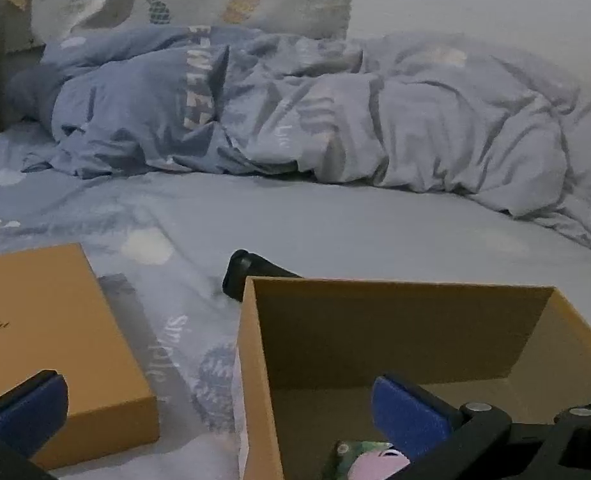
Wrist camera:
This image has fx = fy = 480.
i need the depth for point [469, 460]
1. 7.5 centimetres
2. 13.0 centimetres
1. 7.5 centimetres
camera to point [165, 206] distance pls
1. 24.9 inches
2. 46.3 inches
1. 24.9 inches
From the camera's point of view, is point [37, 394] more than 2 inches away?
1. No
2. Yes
2. Yes
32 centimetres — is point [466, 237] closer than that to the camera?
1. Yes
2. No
2. No
